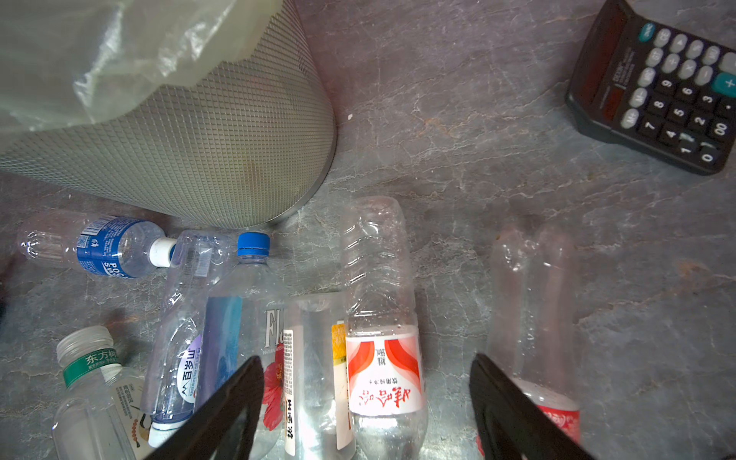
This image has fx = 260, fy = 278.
Q: how much do we translate the arm in the plane normal to the approach direction to target the calculator
(Unit: centimetres)
A: 25.7 centimetres to the right, 8.0 centimetres up.
Q: Along the gripper's forward direction, how far do the fingertips have left to the calculator, in centimetres?
A: Approx. 19.5 centimetres.
Q: would 30 centimetres of forward travel leave the gripper short of the white-capped bottle at <105, 245>
A: No.
Q: Test item: indicate whether the white-capped bottle at <105, 245> is located left or right of the gripper.
A: Left.
